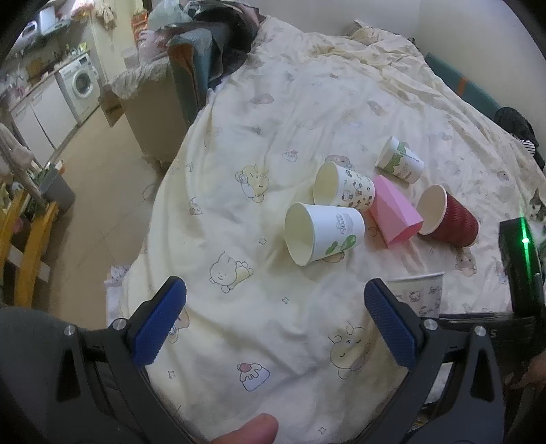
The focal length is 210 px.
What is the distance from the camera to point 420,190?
1.096 ft

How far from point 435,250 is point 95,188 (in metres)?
1.56

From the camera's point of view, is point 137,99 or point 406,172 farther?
point 137,99

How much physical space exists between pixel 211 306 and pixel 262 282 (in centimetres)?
6.8

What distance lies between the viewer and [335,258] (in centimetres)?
25.8

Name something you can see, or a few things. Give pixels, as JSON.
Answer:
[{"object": "kitten-print cup", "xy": [421, 295]}]

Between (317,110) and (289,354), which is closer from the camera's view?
(289,354)

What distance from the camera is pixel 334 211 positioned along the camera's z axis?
0.23m

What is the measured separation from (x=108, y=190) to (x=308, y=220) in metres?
1.25

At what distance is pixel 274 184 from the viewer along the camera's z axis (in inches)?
12.71

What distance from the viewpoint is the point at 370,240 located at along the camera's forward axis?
276 mm

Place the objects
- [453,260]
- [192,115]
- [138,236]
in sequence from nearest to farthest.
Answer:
[453,260], [192,115], [138,236]

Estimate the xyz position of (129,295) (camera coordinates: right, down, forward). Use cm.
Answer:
(-17.5, 9.2, 19.8)

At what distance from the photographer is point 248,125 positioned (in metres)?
0.35

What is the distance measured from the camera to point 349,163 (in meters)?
0.36

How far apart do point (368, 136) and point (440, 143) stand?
0.827ft

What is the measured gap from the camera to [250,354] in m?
0.16

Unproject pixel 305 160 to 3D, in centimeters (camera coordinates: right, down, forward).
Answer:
(5.5, -10.3, 35.6)
